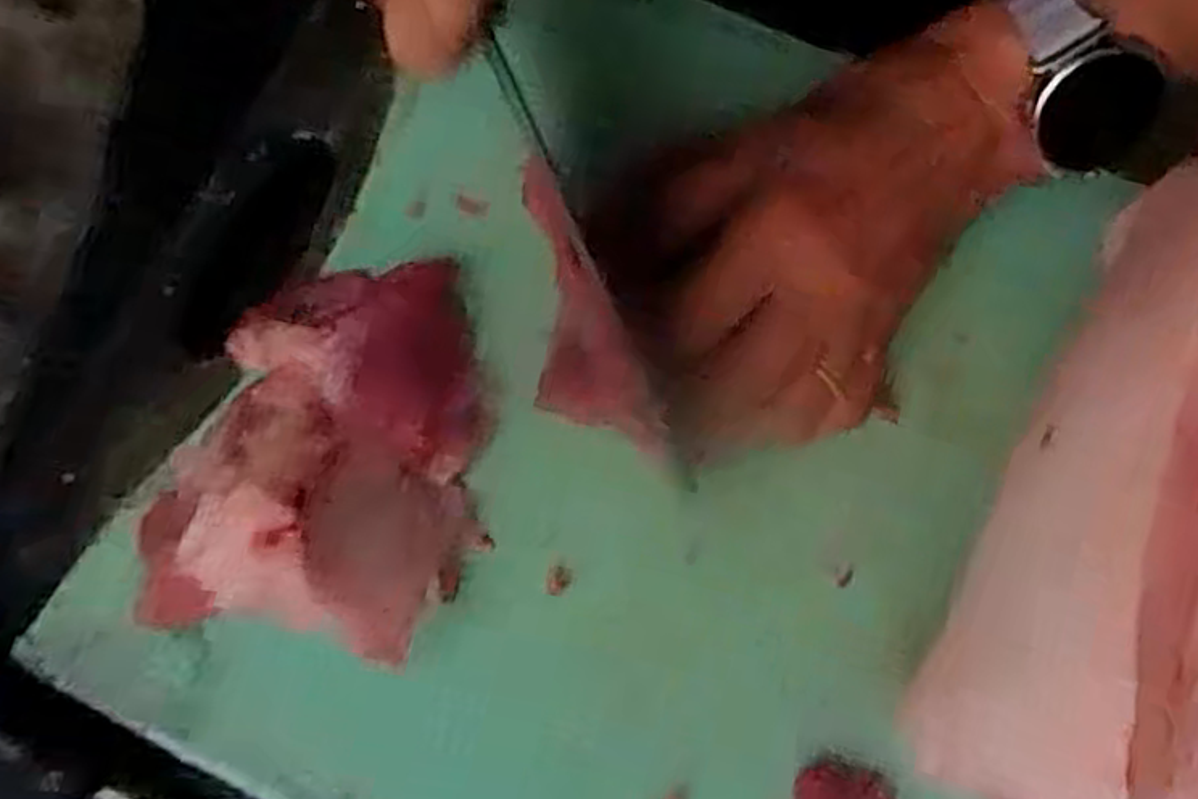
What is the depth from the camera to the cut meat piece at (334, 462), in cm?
32.8
